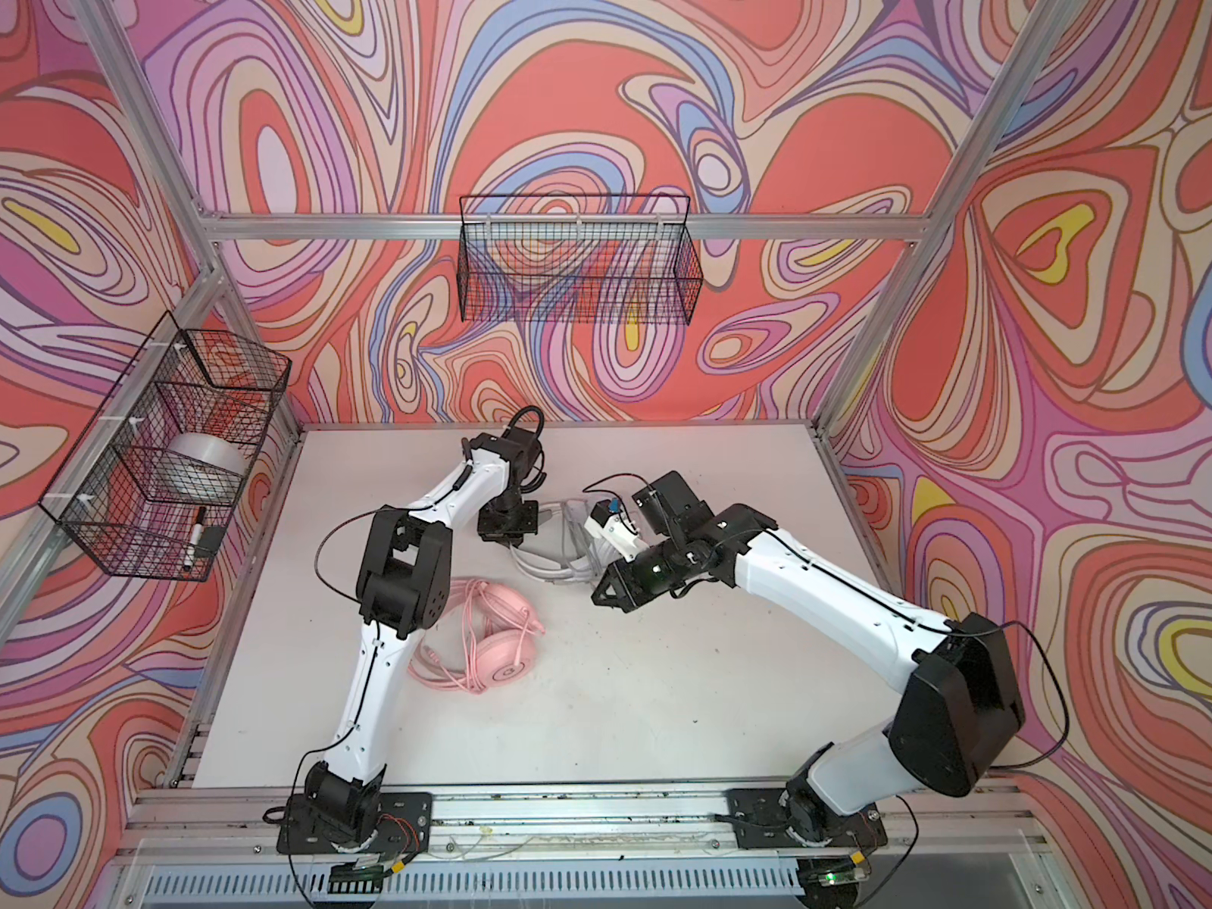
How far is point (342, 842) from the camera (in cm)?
67.3
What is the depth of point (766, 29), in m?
0.767
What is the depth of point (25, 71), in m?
0.630
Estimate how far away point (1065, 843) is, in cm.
71.3
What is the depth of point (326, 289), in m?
1.034
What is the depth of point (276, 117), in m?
0.820
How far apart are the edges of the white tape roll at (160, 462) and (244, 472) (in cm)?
10.0
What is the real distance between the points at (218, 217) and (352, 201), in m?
0.215
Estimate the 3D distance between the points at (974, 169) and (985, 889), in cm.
101.7
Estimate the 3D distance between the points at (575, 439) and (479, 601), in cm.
50.8
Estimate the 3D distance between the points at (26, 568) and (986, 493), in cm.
122.8
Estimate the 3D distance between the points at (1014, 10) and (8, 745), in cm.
150.5
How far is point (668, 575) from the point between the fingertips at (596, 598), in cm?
14.5
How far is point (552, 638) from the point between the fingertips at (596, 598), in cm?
16.2
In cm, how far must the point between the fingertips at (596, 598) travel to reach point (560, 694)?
17.5
